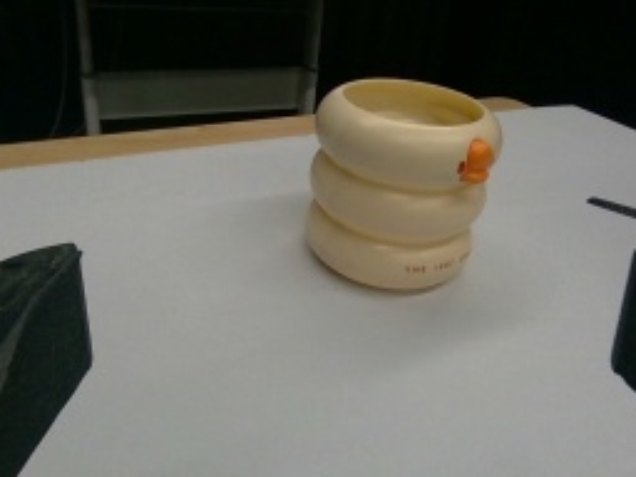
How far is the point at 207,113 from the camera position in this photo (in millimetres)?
1806

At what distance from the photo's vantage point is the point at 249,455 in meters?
0.21

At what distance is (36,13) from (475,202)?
154.2 centimetres

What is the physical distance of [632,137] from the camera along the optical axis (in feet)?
2.02

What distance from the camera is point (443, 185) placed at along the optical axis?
27.2 cm

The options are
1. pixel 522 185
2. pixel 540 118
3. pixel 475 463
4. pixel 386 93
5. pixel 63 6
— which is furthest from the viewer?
pixel 63 6

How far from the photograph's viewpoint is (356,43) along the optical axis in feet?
7.29

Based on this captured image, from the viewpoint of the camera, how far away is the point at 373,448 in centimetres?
22.0

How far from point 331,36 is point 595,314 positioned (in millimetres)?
2027

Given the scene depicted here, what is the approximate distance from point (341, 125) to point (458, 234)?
0.09m

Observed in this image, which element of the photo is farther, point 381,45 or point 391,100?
point 381,45

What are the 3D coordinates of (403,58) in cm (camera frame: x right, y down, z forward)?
(35.3, -74.4, 224.0)

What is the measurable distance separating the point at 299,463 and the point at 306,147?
326 millimetres

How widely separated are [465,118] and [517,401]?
0.515ft

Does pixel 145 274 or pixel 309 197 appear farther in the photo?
pixel 309 197

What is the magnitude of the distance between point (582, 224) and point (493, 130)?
0.575 ft

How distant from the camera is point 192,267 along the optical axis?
12.24 inches

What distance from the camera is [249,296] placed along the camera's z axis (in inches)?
11.56

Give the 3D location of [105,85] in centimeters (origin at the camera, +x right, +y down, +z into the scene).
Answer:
(-64.3, -46.2, 160.7)

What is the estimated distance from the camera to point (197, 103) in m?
1.77

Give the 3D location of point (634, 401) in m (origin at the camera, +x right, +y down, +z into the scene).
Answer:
(0.151, 0.078, 0.261)

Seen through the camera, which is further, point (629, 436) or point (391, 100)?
point (391, 100)

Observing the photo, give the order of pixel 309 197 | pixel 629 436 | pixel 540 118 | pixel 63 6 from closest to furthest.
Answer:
pixel 629 436 → pixel 309 197 → pixel 540 118 → pixel 63 6
